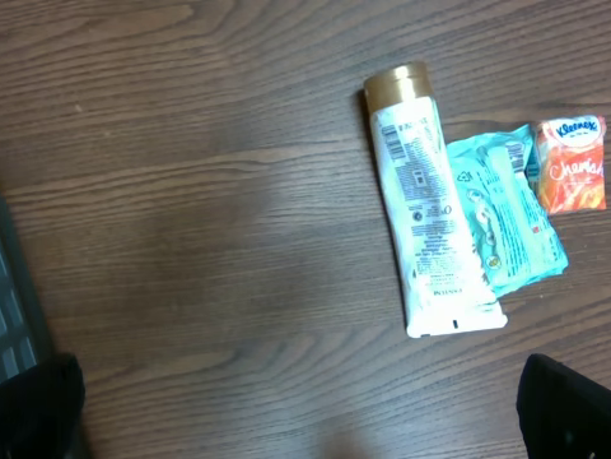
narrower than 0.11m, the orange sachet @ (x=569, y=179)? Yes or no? Yes.
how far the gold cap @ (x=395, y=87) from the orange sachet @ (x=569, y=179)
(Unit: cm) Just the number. 15.2
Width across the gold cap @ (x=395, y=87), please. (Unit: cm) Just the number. 2.4
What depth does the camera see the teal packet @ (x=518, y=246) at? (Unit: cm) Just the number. 31.9
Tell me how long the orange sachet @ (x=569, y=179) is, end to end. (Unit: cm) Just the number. 7.1
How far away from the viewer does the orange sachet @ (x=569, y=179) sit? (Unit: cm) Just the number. 31.2
